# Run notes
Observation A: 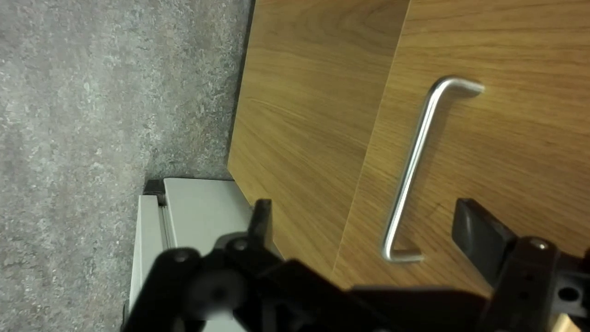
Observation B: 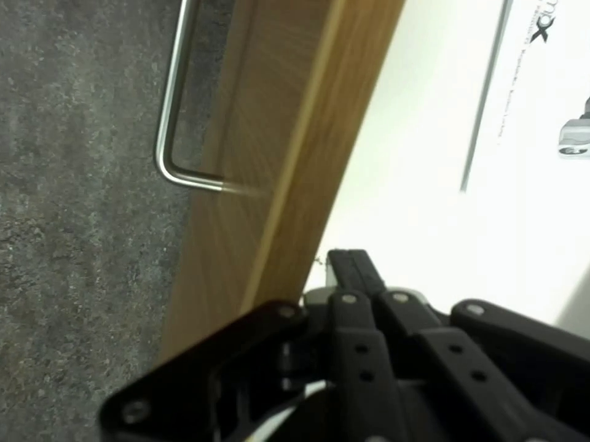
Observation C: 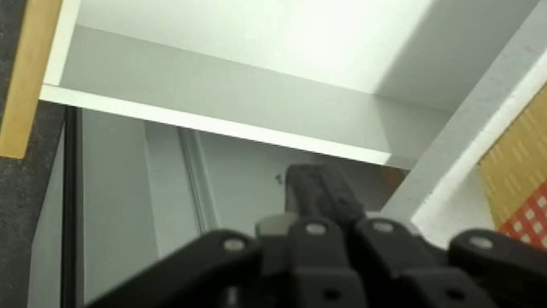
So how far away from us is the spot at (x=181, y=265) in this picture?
The estimated depth of the spot at (x=181, y=265) from the camera is 4.5 in.
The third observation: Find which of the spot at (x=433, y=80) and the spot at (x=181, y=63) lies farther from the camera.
When the spot at (x=433, y=80) and the spot at (x=181, y=63) are compared by camera distance, the farther is the spot at (x=433, y=80).
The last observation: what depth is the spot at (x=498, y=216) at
The camera is separated from the spot at (x=498, y=216) by 15.5 in.
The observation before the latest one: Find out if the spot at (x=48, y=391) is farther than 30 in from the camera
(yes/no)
yes
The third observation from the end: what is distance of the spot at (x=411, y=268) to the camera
Seen from the camera, the spot at (x=411, y=268) lies at a depth of 8.5 in.
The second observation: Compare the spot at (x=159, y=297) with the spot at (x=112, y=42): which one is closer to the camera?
Of the spot at (x=112, y=42) and the spot at (x=159, y=297), the one nearer the lens is the spot at (x=112, y=42).
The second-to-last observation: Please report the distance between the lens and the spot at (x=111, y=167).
From where the picture was taken, the spot at (x=111, y=167) is about 36.9 in away.
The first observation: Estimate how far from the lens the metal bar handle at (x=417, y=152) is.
The metal bar handle at (x=417, y=152) sits 7.2 in from the camera.
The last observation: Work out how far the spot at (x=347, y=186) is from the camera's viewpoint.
The distance from the camera to the spot at (x=347, y=186) is 6.1 in.
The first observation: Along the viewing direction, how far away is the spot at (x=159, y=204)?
In camera coordinates, the spot at (x=159, y=204) has a depth of 30.6 in.
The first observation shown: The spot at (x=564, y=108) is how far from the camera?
The distance between the lens and the spot at (x=564, y=108) is 5.8 in.
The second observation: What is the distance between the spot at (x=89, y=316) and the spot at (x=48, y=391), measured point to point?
The distance separating the spot at (x=89, y=316) and the spot at (x=48, y=391) is roughly 10.6 in.
